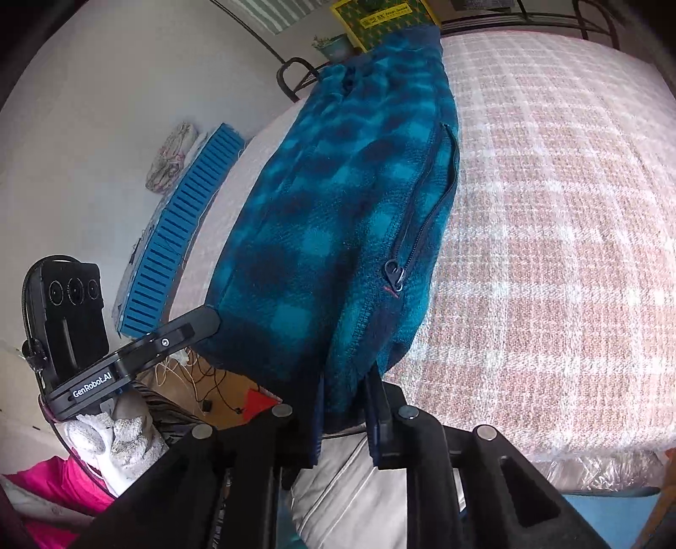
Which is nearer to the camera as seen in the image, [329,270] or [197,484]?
[197,484]

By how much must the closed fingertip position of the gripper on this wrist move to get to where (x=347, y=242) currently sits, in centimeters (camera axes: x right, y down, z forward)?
(0.3, -6.4, 0.9)

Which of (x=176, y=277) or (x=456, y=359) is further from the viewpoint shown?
(x=176, y=277)

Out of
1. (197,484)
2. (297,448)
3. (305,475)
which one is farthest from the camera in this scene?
(305,475)

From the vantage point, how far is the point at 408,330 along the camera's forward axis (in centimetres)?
12.9

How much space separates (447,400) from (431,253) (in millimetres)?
85

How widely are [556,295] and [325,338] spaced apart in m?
0.134

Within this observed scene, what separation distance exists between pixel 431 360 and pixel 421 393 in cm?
2.2

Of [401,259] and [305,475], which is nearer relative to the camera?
[401,259]

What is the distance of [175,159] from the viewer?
66.43 inches

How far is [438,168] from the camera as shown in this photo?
14.8 cm

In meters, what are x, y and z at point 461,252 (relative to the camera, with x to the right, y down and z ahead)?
(0.083, -0.027, 0.160)

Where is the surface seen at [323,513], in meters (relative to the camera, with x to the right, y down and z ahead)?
(-0.024, 0.350, 0.298)

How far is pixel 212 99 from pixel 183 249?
125.6 centimetres

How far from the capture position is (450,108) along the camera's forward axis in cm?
17.7

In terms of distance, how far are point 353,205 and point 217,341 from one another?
0.120 metres

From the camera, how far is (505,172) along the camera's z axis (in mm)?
152

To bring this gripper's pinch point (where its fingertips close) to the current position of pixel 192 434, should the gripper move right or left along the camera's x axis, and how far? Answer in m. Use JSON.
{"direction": "left", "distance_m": 0.048}

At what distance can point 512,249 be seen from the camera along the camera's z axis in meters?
0.136

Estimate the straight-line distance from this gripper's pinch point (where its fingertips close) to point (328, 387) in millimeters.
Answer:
26

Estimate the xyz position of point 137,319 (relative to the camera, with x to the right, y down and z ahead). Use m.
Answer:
(-1.352, 0.185, 1.351)

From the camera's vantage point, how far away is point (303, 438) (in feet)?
0.232

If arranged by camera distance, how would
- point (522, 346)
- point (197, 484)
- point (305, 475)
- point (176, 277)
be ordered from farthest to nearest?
point (176, 277) → point (305, 475) → point (522, 346) → point (197, 484)

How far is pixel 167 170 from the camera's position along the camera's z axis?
1.788 m

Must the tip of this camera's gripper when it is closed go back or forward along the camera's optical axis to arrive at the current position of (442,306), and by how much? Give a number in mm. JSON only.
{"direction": "forward", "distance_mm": 29}

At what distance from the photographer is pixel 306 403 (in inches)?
3.31

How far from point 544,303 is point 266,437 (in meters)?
0.152
